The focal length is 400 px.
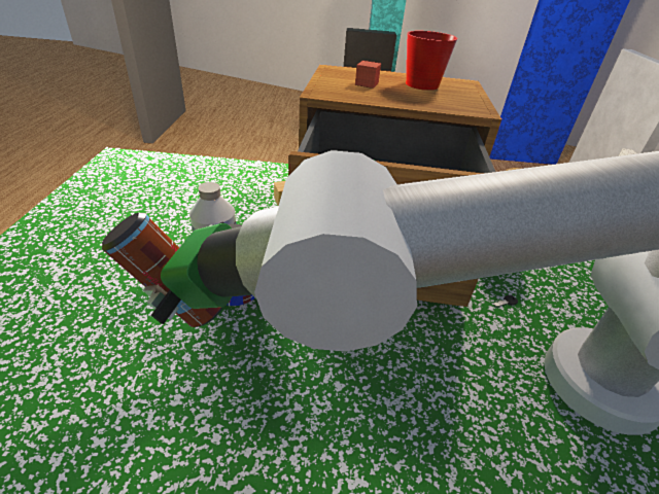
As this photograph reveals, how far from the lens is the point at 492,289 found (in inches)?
25.39

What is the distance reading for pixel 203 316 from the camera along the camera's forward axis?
0.439 meters

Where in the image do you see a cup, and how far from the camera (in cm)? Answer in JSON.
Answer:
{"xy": [427, 58], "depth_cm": 66.4}

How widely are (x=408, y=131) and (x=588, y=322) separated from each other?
40.6 cm

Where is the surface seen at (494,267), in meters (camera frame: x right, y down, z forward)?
(0.118, 0.014, 0.287)

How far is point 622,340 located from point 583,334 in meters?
0.102

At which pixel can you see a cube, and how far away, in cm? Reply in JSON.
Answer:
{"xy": [368, 74], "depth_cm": 67.9}

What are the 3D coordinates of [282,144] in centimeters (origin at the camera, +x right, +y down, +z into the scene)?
(-32.8, -71.7, 281.6)

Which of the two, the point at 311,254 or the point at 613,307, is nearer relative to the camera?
the point at 311,254

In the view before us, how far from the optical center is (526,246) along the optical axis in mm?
280

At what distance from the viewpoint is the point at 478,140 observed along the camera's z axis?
619 mm

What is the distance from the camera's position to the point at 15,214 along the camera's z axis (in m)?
1.959

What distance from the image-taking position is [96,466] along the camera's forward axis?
0.398m

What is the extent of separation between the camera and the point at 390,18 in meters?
2.196

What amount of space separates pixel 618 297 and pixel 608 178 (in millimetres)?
201

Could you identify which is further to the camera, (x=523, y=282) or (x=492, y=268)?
(x=523, y=282)

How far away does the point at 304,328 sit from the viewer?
0.274 meters

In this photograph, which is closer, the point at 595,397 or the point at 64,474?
the point at 64,474

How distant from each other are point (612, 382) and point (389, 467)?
0.899ft
